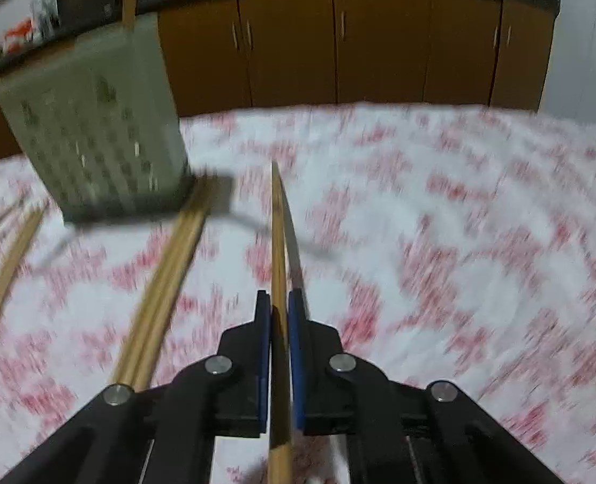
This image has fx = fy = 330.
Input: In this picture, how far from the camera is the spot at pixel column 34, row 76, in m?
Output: 0.142 m
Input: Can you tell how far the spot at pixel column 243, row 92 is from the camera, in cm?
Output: 131.1 cm
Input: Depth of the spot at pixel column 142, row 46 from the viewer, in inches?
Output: 6.2 in
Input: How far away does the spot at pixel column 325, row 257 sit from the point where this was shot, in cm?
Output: 20.9 cm
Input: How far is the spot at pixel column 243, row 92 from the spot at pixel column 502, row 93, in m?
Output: 1.281 m
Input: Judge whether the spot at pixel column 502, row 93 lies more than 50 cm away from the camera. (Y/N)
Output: Y
